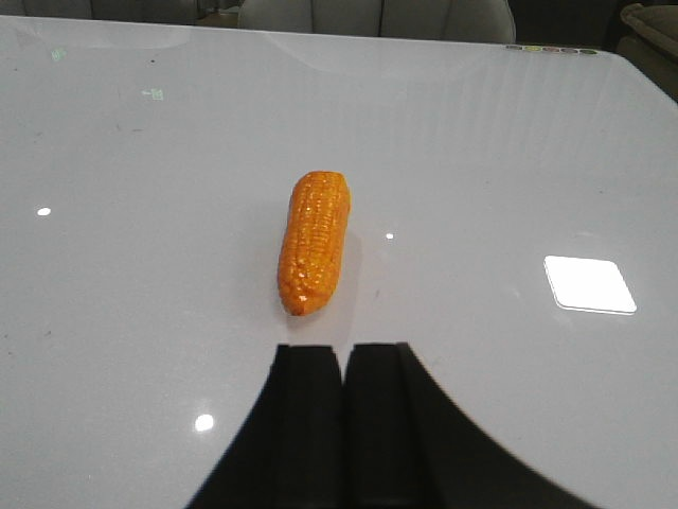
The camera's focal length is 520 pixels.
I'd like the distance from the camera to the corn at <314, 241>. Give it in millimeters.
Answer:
329 millimeters
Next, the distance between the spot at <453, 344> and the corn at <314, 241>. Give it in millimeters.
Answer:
106 millimeters
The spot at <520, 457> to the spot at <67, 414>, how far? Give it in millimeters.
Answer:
229 millimeters
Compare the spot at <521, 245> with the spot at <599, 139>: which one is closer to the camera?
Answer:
The spot at <521, 245>
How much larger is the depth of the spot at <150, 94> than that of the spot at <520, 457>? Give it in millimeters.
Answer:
354 millimeters
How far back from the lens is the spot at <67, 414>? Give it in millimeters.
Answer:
270 millimeters
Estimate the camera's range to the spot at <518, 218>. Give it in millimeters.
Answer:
430 millimeters
